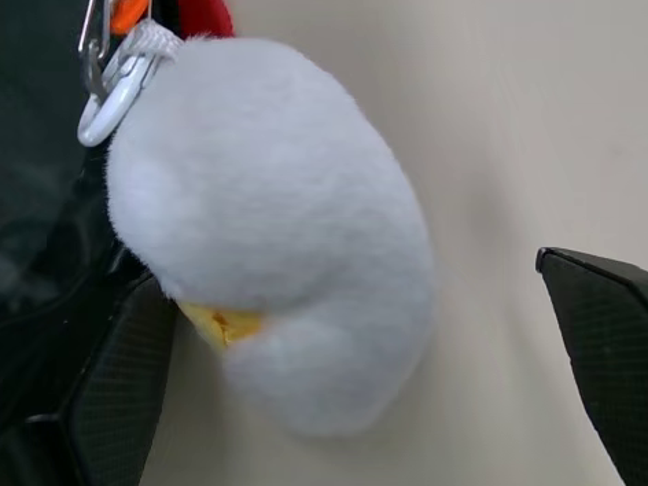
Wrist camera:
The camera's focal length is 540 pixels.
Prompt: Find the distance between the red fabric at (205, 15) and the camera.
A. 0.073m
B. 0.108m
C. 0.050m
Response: B

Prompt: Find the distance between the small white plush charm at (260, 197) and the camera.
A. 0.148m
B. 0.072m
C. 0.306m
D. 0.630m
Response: B

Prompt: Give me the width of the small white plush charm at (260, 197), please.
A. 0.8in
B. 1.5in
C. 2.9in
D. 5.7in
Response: B

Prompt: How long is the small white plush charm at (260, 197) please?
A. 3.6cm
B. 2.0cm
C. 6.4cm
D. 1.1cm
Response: C

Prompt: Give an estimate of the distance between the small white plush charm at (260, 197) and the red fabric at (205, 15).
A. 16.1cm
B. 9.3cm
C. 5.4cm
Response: C

